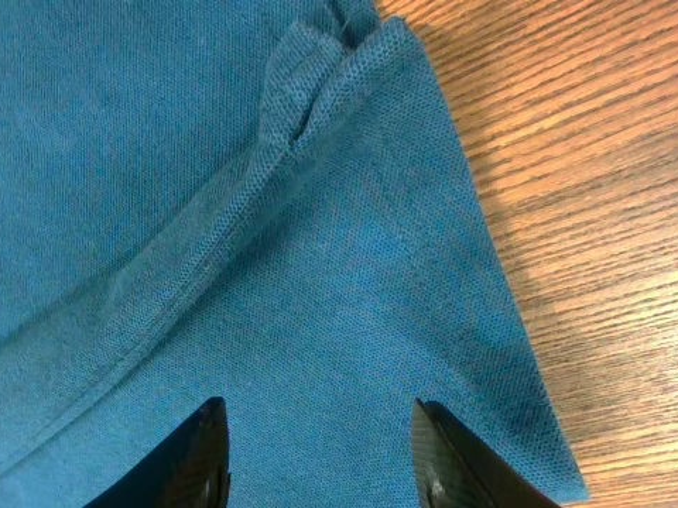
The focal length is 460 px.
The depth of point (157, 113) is 144 mm.
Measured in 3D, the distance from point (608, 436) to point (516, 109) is 99 mm.
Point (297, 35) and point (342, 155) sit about 35 mm from each other.
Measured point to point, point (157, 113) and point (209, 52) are 26 mm apart.
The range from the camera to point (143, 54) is 140 mm.
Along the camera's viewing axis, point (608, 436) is 136 mm out.
